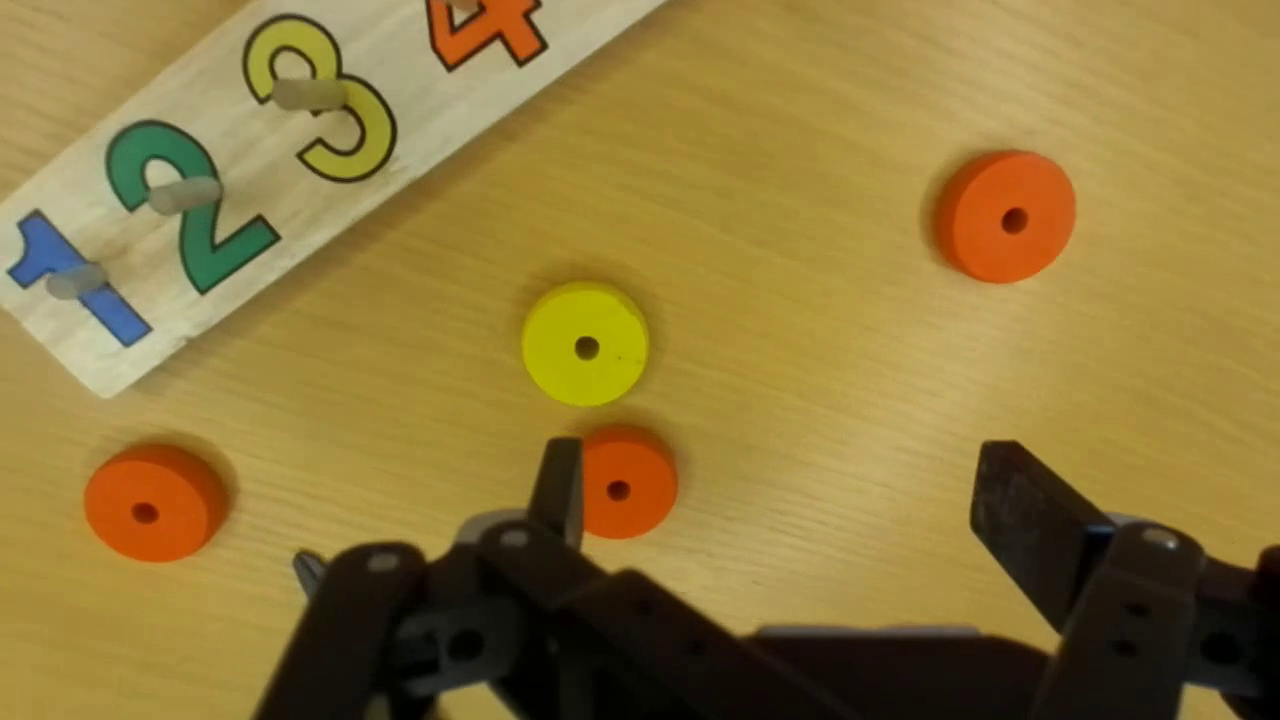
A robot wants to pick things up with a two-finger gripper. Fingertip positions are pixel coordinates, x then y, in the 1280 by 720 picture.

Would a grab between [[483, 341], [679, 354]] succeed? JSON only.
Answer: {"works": true}

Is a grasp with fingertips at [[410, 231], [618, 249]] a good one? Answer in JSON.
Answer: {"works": false, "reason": "misses"}

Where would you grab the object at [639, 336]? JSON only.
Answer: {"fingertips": [[486, 332], [678, 345]]}

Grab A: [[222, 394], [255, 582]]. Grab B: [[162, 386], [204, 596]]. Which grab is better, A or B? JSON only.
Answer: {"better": "B", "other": "slips"}

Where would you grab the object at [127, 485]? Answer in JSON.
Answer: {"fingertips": [[79, 432], [239, 559]]}

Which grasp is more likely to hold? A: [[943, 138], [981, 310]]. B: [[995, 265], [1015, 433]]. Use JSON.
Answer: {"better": "A", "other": "finger_hits_object"}

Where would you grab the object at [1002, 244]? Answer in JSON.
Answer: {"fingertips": [[959, 310], [1042, 112]]}

